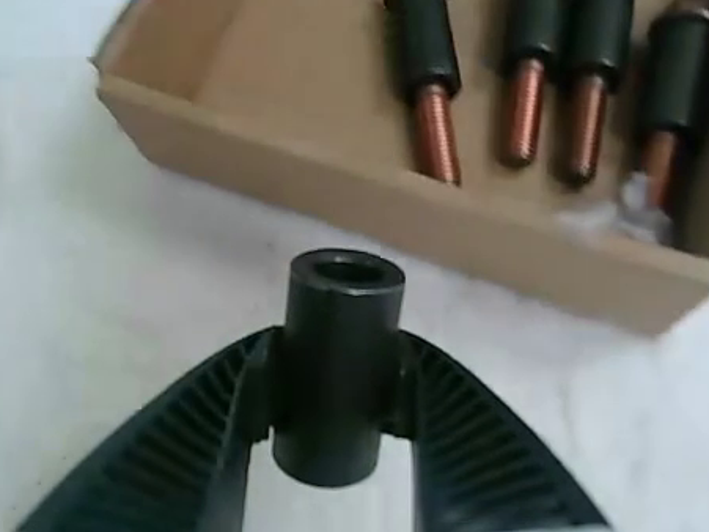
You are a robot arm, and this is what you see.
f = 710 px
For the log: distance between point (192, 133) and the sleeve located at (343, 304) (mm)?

About 85 millimetres apart.

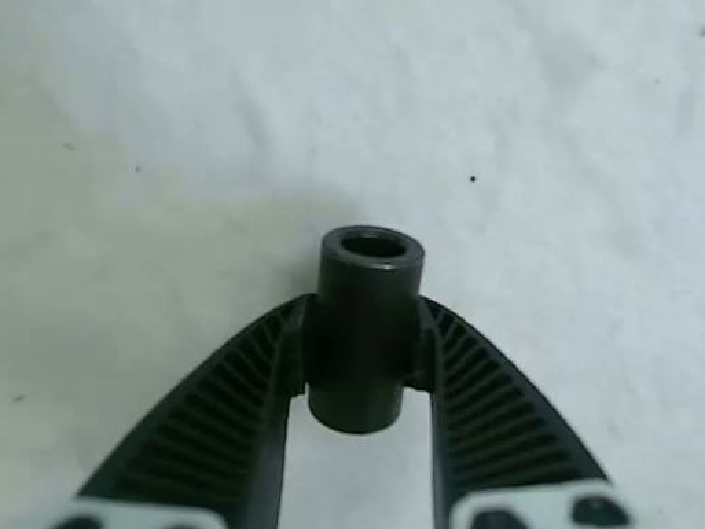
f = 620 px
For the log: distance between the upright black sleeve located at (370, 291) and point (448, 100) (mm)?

About 42 millimetres apart.

